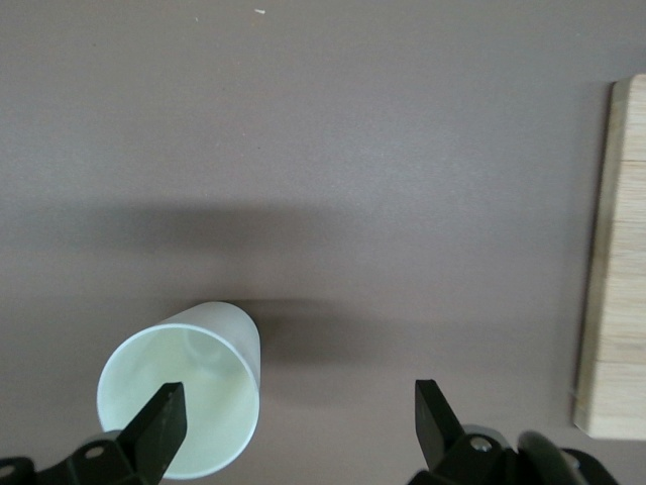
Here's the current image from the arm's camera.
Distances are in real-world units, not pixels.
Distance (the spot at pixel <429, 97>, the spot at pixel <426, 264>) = 0.11 m.
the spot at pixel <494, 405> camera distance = 0.27 m.
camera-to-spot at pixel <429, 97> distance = 0.25 m.
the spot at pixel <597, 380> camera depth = 0.26 m.
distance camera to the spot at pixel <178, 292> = 0.26 m.
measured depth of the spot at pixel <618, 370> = 0.26 m.
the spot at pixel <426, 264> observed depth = 0.26 m.
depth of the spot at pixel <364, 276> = 0.26 m.
